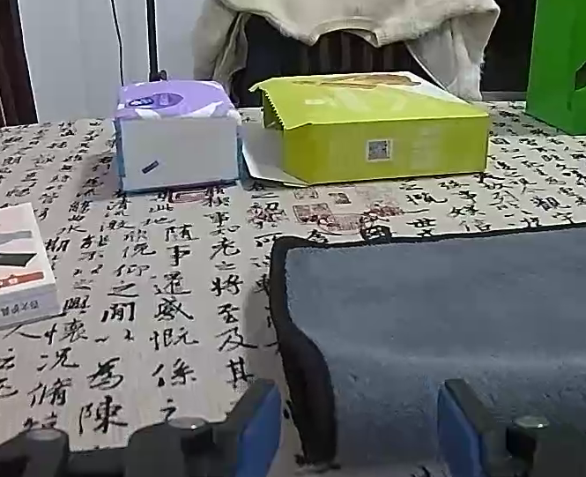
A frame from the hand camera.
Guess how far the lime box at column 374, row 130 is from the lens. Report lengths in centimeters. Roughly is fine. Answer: Approximately 52 cm.
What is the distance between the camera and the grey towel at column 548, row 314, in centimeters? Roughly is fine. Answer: It's 32 cm away.
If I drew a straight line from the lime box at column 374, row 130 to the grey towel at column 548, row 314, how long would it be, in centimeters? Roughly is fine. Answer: Approximately 25 cm.
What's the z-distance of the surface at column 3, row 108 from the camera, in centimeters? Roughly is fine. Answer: Close to 112 cm.
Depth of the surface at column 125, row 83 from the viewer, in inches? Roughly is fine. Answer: Its depth is about 71 in.
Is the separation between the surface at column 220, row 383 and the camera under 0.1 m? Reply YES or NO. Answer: NO.
